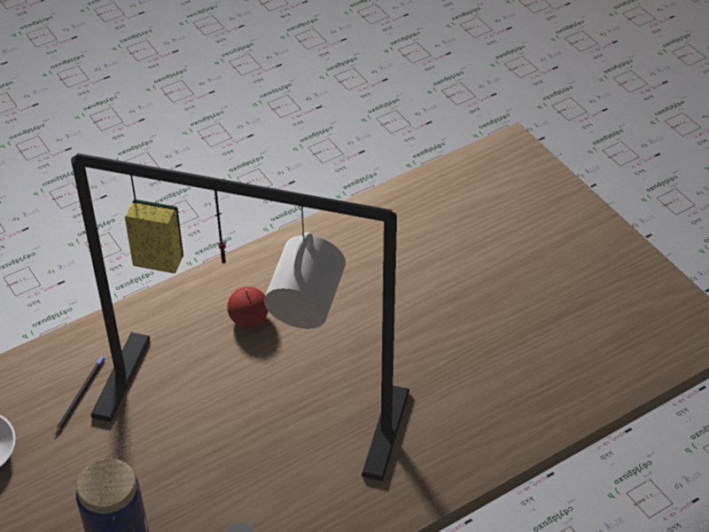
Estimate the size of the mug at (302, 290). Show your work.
Real size ≈ 11.7 cm
Endpoints: (289, 324), (322, 239)
Size in pixels = sqrt((322 - 289)^2 + (324 - 239)^2) = 91 px
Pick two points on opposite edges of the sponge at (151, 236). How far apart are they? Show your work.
Real size ≈ 6.6 cm
Endpoints: (128, 239), (180, 233)
Size in pixels = sqrt((180 - 128)^2 + (239 - 233)^2) = 52 px
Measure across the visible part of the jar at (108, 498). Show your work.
Real size ≈ 7.8 cm
Endpoints: (78, 505), (140, 492)
Size in pixels = sqrt((140 - 78)^2 + (505 - 492)^2) = 63 px
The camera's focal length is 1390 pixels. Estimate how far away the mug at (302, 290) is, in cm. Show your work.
Depth = focal length * real size / size in pixels = 1390 * 11.7 / 91 = 178.7 cm
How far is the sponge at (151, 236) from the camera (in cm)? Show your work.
Depth = focal length * real size / size in pixels = 1390 * 6.6 / 52 = 176.4 cm
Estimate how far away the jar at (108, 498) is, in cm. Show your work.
Depth = focal length * real size / size in pixels = 1390 * 7.8 / 63 = 172.1 cm
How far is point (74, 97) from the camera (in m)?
3.578
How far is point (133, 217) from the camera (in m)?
1.725
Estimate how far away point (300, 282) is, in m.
1.728
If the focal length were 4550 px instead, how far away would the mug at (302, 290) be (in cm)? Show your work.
Depth = focal length * real size / size in pixels = 4550 * 11.7 / 91 = 585.0 cm
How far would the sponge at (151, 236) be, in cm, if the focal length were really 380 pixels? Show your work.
Depth = focal length * real size / size in pixels = 380 * 6.6 / 52 = 48.2 cm
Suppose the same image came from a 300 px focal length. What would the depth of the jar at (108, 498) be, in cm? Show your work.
Depth = focal length * real size / size in pixels = 300 * 7.8 / 63 = 37.1 cm
